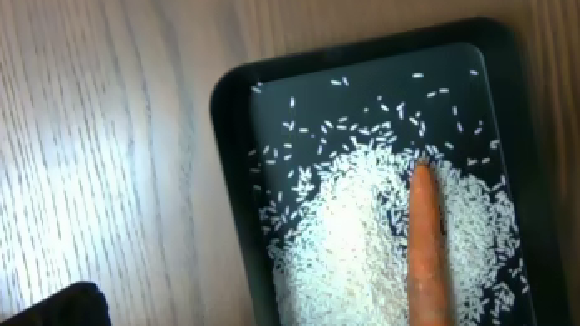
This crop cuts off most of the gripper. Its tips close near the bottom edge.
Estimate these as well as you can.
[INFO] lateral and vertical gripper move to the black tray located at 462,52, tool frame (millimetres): right 70; down 46
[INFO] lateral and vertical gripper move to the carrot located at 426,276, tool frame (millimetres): right 44; down 171
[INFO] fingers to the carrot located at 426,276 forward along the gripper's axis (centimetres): 19.6
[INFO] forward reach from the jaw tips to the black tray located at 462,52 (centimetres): 27.4
